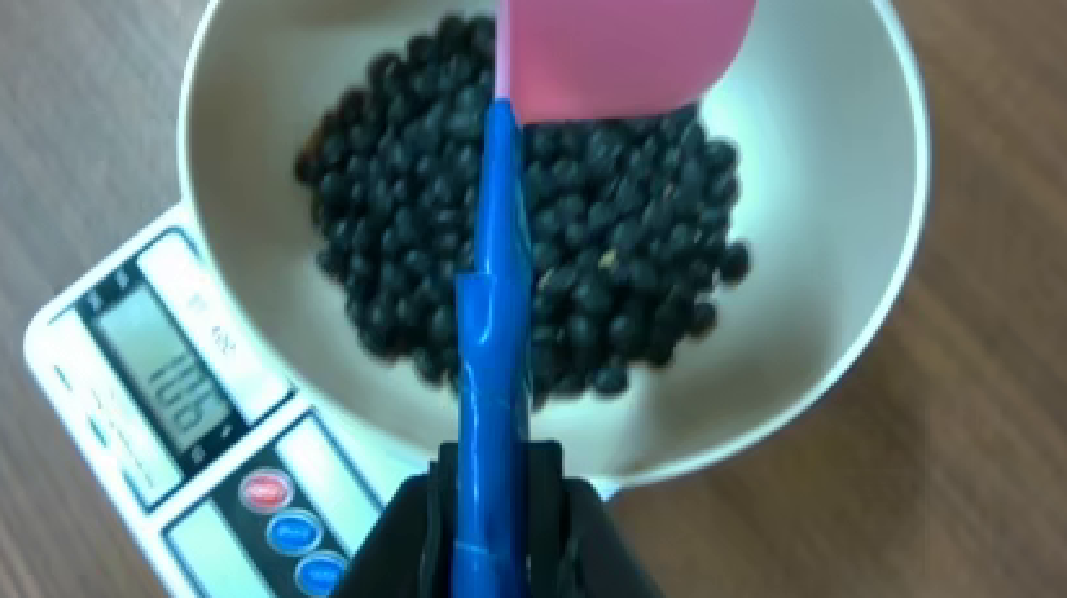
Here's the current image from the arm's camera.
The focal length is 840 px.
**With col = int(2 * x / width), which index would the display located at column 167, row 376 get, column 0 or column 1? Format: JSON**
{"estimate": "column 0"}

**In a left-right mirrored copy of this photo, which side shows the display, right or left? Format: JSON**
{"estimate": "right"}

